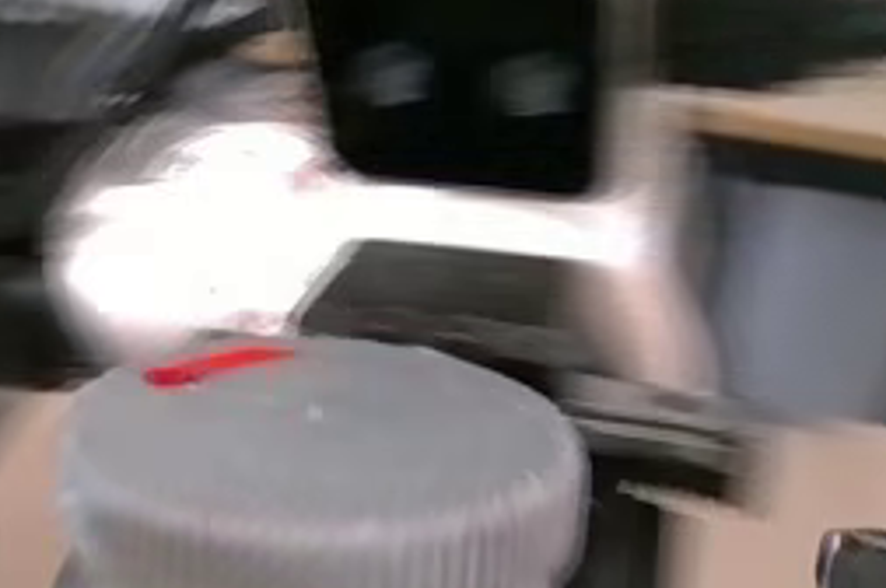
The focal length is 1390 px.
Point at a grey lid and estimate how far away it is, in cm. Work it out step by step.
Pixel: (348, 484)
Endpoints: (61, 486), (583, 486)
Size in the image = 583 - 61 = 522 px
Real size ≈ 4.1 cm
Distance from the camera = focal length * real size / size in the image = 1390 * 4.1 / 522 = 10.9 cm
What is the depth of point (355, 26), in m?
0.171
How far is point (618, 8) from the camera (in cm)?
15.7
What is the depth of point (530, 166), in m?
0.181
